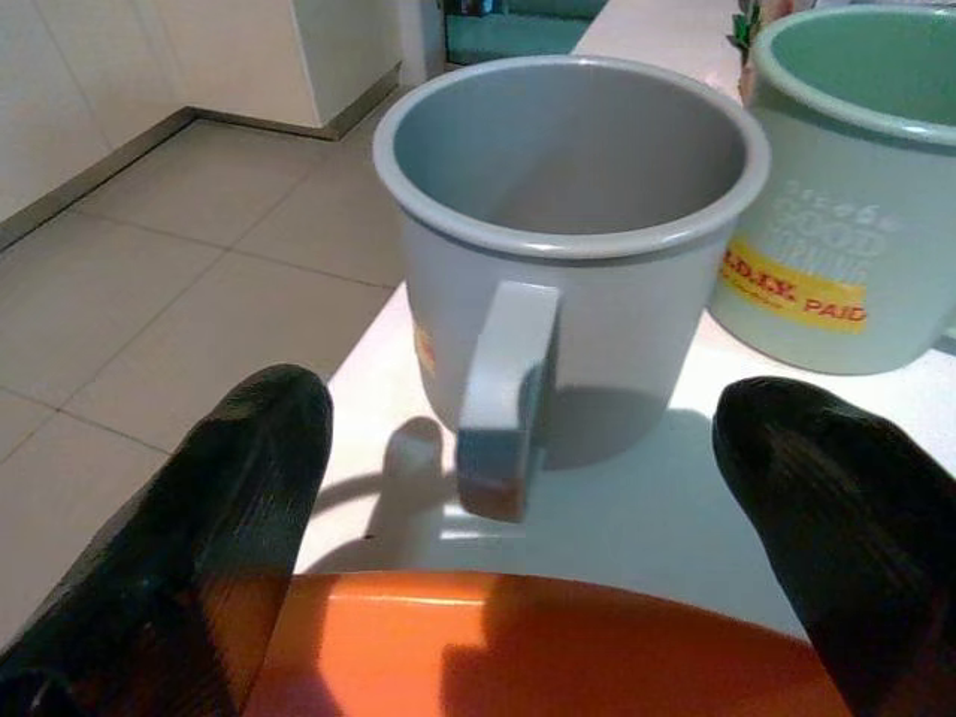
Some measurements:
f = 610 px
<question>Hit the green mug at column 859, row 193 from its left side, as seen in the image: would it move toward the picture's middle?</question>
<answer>no</answer>
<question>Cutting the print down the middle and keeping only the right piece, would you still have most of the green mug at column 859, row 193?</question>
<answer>yes</answer>
